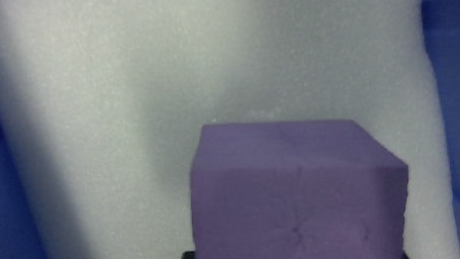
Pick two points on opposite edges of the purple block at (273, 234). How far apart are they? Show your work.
True span ~ 5.7 cm
Edges: (193, 234), (402, 234)
Span in the image = 402 - 193 = 209 px
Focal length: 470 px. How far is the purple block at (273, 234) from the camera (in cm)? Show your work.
Depth = focal length * true span / span in the image = 470 * 5.7 / 209 = 12.8 cm
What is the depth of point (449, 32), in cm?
17.7
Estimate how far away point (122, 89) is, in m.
0.201
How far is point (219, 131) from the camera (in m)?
0.156
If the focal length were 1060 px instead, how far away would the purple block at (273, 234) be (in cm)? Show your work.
Depth = focal length * true span / span in the image = 1060 * 5.7 / 209 = 28.9 cm
